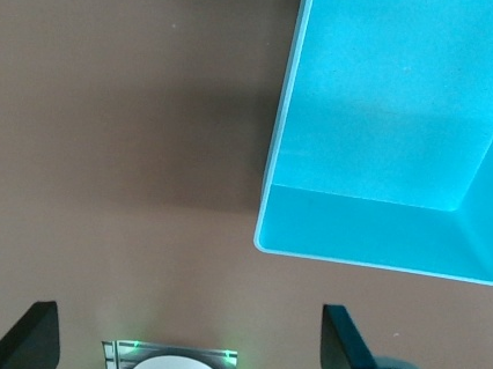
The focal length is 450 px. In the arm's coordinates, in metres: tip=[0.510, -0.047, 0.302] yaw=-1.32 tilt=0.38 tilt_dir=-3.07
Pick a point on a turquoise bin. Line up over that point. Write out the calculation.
Turquoise bin: at (433, 134)
Where the gripper would land: (229, 67)
Gap right in the picture ≈ 0.206 m
Gap up in the picture ≈ -0.068 m
Picture right, in the arm's axes = (cos(yaw), sin(yaw)) = (cos(-1.32), sin(-1.32)) = (0.248, -0.969)
Picture up, in the arm's axes = (-sin(yaw), cos(yaw)) = (0.969, 0.248)
Move = gap right · picture right + gap up · picture up = 0.206 · (0.248, -0.969) + (-0.068) · (0.969, 0.248) = (-0.015, -0.216) m
Target = tip + move = (0.510, -0.047) + (-0.015, -0.216) = (0.495, -0.263) m
Distance to move = √((-0.015)² + (-0.216)²) = 0.217 m
Already lined up (within 0.02 m)? 0.217 ≥ 0.02, so no
